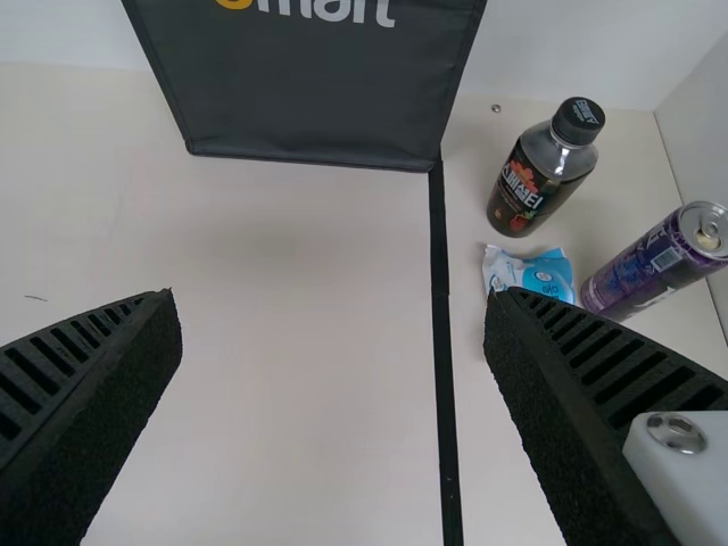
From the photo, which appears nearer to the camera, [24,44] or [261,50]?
[261,50]

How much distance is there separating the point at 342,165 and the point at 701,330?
43.8 cm

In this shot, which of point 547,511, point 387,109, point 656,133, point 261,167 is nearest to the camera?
point 547,511

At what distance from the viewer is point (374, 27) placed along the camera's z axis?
37.9 cm

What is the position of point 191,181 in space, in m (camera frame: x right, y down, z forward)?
(-0.199, -0.105, 0.513)

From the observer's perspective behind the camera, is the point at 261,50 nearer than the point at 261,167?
Yes

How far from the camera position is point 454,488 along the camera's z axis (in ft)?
1.300

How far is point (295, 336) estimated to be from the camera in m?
0.445

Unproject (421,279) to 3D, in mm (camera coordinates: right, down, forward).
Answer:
(61, 7, 481)

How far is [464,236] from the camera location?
50.8 centimetres

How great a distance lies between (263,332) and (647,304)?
0.369m

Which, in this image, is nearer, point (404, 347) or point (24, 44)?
point (404, 347)

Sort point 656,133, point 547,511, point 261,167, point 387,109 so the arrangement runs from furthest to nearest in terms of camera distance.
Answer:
point 656,133
point 261,167
point 387,109
point 547,511

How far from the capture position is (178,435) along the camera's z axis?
0.399 metres

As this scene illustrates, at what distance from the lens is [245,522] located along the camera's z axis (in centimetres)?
37.4

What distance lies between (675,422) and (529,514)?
39.6cm

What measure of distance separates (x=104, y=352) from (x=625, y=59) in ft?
2.160

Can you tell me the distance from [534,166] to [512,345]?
0.360m

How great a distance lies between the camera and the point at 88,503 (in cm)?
7.3

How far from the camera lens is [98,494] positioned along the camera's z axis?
0.076 meters

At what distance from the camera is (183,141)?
1.755 feet

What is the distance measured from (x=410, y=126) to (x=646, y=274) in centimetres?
27.1

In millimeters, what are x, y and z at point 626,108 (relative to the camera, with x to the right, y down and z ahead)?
(364, -228, 616)
